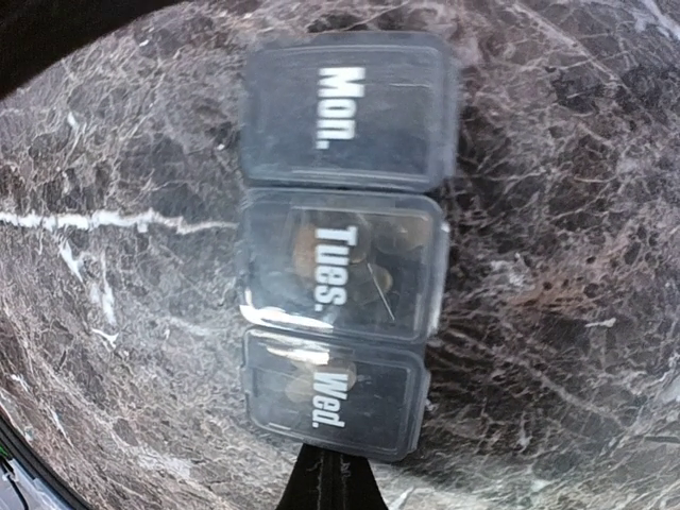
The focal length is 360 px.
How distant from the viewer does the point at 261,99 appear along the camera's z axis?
3.17 inches

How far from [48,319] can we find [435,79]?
0.616ft

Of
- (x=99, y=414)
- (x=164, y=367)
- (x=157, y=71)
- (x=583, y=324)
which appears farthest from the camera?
(x=99, y=414)

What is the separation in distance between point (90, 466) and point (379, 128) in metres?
0.236

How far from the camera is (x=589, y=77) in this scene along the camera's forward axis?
0.203 feet

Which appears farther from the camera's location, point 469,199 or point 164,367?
point 164,367

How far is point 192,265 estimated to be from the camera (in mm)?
103

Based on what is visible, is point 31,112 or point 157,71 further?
point 31,112

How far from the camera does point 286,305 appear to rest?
0.277 feet

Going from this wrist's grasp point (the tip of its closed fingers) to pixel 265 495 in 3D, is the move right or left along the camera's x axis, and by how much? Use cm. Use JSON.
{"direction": "left", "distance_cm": 2.5}

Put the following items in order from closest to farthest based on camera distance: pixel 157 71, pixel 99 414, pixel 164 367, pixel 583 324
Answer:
pixel 583 324, pixel 157 71, pixel 164 367, pixel 99 414

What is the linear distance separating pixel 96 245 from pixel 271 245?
0.262ft

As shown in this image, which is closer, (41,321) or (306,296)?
(306,296)

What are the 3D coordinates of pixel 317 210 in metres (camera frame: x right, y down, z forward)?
(-0.003, -0.010, 0.079)

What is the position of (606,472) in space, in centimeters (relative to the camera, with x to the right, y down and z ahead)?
(8.6, 6.7, 7.6)

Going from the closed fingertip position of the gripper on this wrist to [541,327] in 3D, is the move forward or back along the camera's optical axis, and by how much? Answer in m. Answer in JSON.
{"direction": "back", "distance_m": 0.017}

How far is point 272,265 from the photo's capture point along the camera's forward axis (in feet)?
0.279

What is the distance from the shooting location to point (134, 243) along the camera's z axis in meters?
0.109

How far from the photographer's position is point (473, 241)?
7.8cm

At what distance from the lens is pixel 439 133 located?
70 mm

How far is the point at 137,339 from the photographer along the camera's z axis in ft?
0.387

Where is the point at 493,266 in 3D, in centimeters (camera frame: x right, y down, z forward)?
(3.8, 0.2, 7.8)

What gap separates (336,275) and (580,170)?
0.061 meters

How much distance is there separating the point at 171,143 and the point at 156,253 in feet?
0.113

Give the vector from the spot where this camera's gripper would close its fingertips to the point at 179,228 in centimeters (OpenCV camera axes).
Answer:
(-4.5, -6.0, 0.8)

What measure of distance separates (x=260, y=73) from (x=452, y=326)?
0.077 meters

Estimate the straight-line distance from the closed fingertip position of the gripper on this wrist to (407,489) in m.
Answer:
0.033
